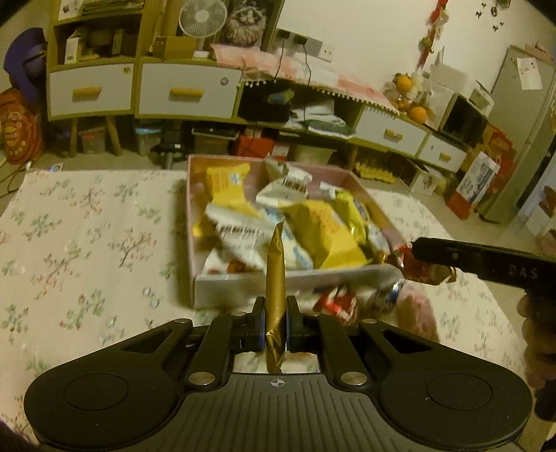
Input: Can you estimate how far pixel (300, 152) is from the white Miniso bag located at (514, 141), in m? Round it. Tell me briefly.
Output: I don't see a white Miniso bag.
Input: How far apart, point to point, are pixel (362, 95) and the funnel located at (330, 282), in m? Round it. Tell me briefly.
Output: I can't spot any funnel.
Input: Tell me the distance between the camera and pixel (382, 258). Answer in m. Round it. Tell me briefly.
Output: The photo places pixel (382, 258) at a depth of 0.28 meters.
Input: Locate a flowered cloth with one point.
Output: (87, 226)
